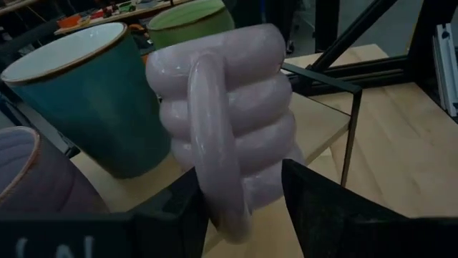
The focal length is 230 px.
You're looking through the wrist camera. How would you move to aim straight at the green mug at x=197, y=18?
3.9 cm left; 7.9 cm up
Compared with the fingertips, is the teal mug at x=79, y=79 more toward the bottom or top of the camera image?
top
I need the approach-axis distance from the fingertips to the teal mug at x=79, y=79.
~5.7 cm
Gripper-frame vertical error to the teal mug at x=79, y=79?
3.6 cm up
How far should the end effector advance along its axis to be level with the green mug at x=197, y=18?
~12.7 cm
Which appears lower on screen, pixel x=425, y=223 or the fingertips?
pixel x=425, y=223
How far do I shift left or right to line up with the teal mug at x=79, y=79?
11.0 cm left
